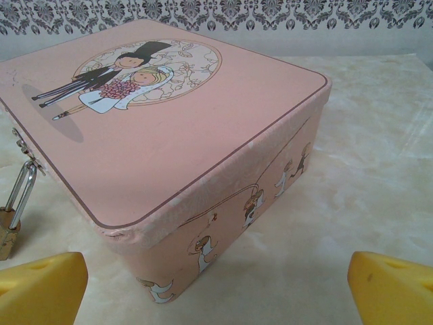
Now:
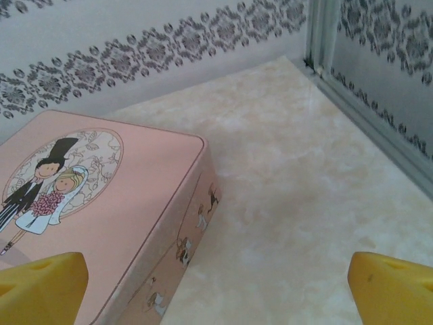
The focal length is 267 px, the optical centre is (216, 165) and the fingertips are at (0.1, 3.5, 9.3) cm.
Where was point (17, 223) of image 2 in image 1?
[80, 97]
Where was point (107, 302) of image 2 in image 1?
[162, 207]
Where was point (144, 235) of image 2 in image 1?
[231, 148]
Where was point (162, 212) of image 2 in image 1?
[260, 132]
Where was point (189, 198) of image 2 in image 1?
[288, 139]
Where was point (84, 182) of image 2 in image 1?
[166, 81]
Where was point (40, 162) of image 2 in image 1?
[124, 54]
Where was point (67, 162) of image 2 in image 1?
[152, 61]
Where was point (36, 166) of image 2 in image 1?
[119, 57]
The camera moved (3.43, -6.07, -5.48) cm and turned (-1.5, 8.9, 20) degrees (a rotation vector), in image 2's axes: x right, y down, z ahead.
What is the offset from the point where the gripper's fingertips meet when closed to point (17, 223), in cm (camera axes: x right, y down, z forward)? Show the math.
Same point in image 1: (80, 97)
Lens distortion: small
Corrected for the turn = (80, 97) rotated by (1.5, -8.9, -20) degrees = (4, 146)
Disparity in y = 146 − 223 = -77 px
Pixels from centre = 146 − 165 = -19 px
Depth = (focal length × move down − pixels from centre × move ahead) ÷ disparity = (267 × (-6.07) − (-19) × (-5.48)) ÷ (-77) = (-1620.69 − 104.12) ÷ (-77) = -1724.81 ÷ (-77) = 22.4 cm
Right of the camera ≈ -17.0 cm
Down from the camera ≈ 4.9 cm
From the fingertips = (right, down, depth) − fingertips = (-17.0, 4.9, 22.4) − (0.1, 3.5, 9.3) = (-17.1, 1.4, 13.1) cm
Between the fingers? no
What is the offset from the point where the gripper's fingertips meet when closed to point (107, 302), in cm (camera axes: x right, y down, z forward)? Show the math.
Same point in image 1: (162, 207)
Lens distortion: small
Corrected for the turn = (162, 207) rotated by (1.5, -8.9, -20) degrees = (136, 225)
Disparity in y = 225 − 302 = -77 px
Pixels from centre = 225 − 165 = 60 px
Depth = (focal length × move down − pixels from centre × move ahead) ÷ disparity = (267 × (-6.07) − 60 × (-5.48)) ÷ (-77) = (-1620.69 − (-328.8)) ÷ (-77) = -1291.89 ÷ (-77) = 16.8 cm
Right of the camera ≈ -6.9 cm
Down from the camera ≈ 8.8 cm
From the fingertips = (right, down, depth) − fingertips = (-6.9, 8.8, 16.8) − (0.1, 3.5, 9.3) = (-7.0, 5.3, 7.5) cm
Between the fingers? no
